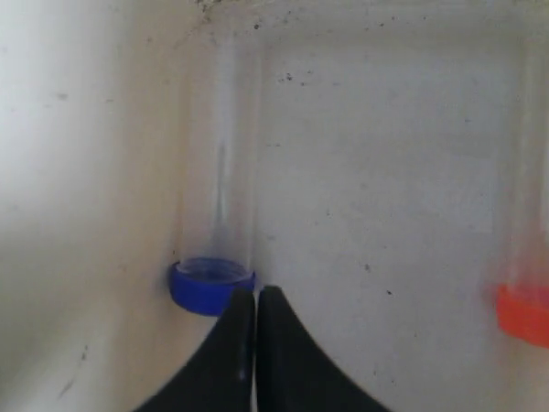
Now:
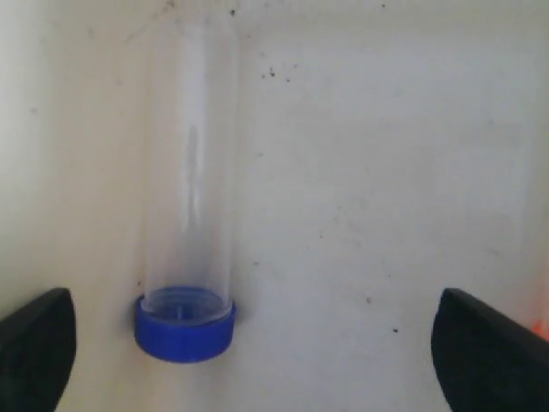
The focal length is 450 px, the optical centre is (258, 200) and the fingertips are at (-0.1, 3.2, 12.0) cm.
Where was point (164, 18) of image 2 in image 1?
[201, 30]
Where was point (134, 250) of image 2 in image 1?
[172, 225]
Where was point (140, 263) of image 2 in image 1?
[175, 237]
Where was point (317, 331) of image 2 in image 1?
[323, 292]
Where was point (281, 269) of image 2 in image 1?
[293, 241]
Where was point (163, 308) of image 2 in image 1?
[195, 272]
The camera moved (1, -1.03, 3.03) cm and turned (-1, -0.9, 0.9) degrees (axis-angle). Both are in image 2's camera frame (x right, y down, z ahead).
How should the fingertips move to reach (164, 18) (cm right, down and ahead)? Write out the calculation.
Match in image 1: (201, 30)
Lens distortion: small
Without the rotation = (201, 30) rotated by (1, 0.9, -0.9) degrees = (205, 22)
Parallax in x = 205 - 164 = 41 px
Pixels from centre = 205 - 258 = -53 px
Depth = (focal length · move right - pixels from centre · move ahead) / parallax = (450 · 1 - (-53) · 3.03) / 41 = (450 - (-160.59)) / 41 = 610.59 / 41 = 14.9 cm
Right of the camera = (x - centre x) · depth / focal length = (164 - 258) · 14.9 / 450 = -3.1 cm
Down from the camera = (y - centre y) · depth / focal length = (18 - 200) · 14.9 / 450 = -6.0 cm
From the fingertips = (right, down, depth) - fingertips = (-3.1, -6.0, 14.9) - (-0.1, 3.2, 12.0) = (-3.0, -9.2, 2.9) cm
Between the fingers? no
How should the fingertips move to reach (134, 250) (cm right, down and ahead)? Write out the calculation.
Match in image 1: (172, 225)
Lens distortion: small
Without the rotation = (172, 225) rotated by (1, 0.9, -0.9) degrees = (180, 218)
Parallax in x = 180 - 134 = 46 px
Pixels from centre = 180 - 258 = -78 px
Depth = (focal length · move right - pixels from centre · move ahead) / parallax = (450 · 1 - (-78) · 3.03) / 46 = (450 - (-236.34)) / 46 = 686.34 / 46 = 14.9 cm
Right of the camera = (x - centre x) · depth / focal length = (134 - 258) · 14.9 / 450 = -4.1 cm
Down from the camera = (y - centre y) · depth / focal length = (250 - 200) · 14.9 / 450 = 1.7 cm
From the fingertips = (right, down, depth) - fingertips = (-4.1, 1.7, 14.9) - (-0.1, 3.2, 12.0) = (-4.0, -1.5, 2.9) cm
Between the fingers? no
